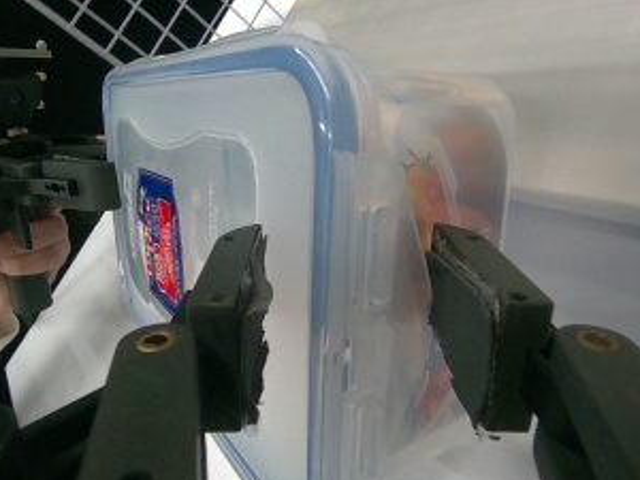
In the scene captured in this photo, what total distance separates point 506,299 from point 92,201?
20.7 cm

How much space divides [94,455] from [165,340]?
2.0cm

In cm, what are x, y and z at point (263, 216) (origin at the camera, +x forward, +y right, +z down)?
(10.2, -1.2, -0.5)

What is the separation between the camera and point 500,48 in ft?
0.68

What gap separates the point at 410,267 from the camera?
0.294ft

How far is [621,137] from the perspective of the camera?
153 millimetres

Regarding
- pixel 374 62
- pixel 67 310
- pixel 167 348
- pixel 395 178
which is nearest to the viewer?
pixel 167 348

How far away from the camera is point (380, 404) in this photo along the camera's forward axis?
0.09 metres

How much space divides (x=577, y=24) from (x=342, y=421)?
183 millimetres

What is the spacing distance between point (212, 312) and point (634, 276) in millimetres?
139

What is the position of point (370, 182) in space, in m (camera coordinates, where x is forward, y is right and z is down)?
(0.079, 0.008, -0.010)

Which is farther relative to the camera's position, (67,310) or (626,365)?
(67,310)

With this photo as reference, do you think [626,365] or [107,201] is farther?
[107,201]

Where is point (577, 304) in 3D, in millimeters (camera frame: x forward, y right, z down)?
(155, 85, 21)

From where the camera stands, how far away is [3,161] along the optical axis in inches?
9.35

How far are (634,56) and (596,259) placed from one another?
7.3cm

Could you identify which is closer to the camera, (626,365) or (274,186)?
(626,365)

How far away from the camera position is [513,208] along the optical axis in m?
0.18

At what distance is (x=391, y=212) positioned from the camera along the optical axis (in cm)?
8.2

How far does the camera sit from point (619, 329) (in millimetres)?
144

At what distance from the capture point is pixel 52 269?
0.30 metres

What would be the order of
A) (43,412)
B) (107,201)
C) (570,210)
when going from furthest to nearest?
(43,412) > (107,201) > (570,210)

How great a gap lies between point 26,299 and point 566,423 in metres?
0.32
